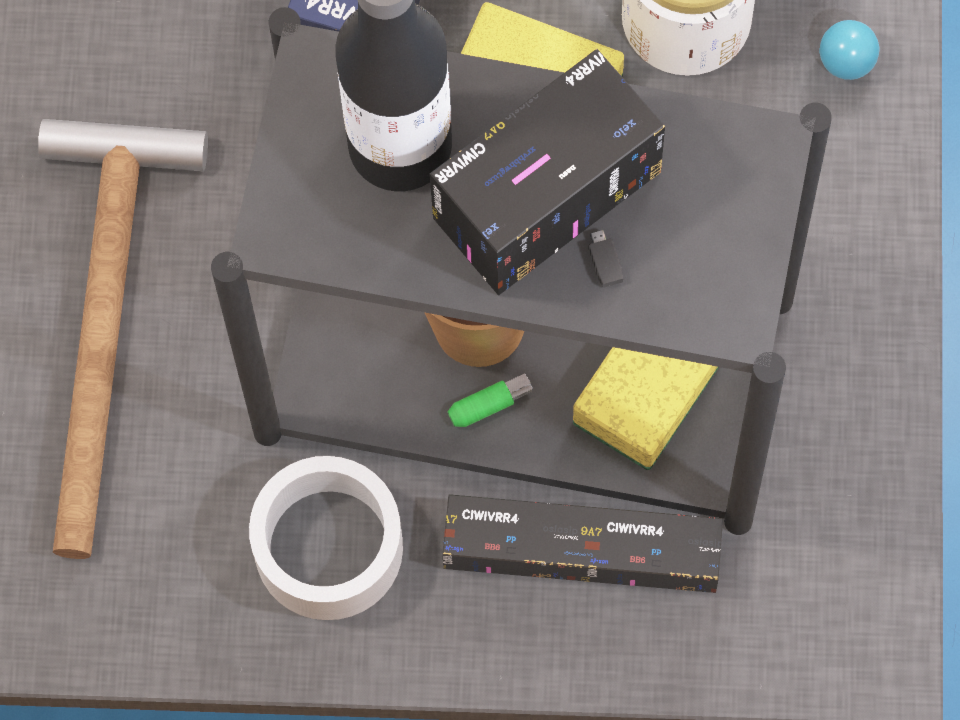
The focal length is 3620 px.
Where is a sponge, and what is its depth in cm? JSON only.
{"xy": [639, 402], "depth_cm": 231.6}
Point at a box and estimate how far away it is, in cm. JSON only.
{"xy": [582, 543], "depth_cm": 230.7}
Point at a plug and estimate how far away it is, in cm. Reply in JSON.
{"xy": [488, 401], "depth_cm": 234.4}
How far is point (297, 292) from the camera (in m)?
2.382
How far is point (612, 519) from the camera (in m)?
2.311
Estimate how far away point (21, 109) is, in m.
2.442
